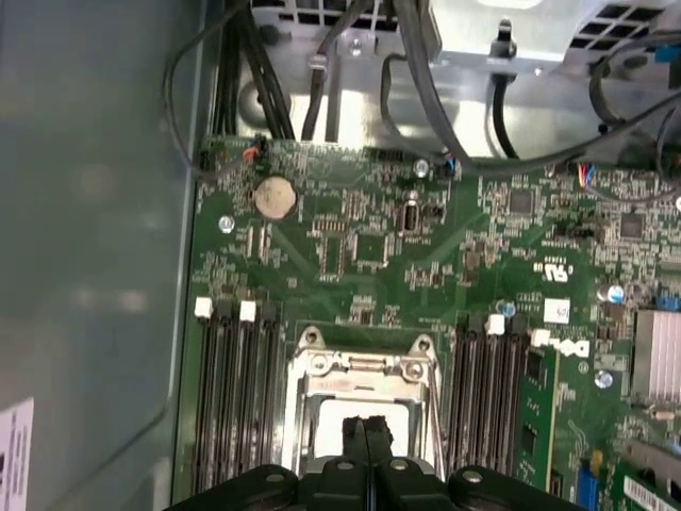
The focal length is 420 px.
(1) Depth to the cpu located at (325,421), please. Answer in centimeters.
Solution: 20.0 centimeters from the camera.
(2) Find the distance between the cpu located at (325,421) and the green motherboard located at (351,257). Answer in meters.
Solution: About 0.080 meters apart.
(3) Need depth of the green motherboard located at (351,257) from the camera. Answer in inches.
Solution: Maybe 8.3 inches.
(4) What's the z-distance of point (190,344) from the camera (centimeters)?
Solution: Around 20.7 centimeters.
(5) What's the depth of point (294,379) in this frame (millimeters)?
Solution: 207 millimeters or so.
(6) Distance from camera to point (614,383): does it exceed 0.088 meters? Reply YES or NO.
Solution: YES
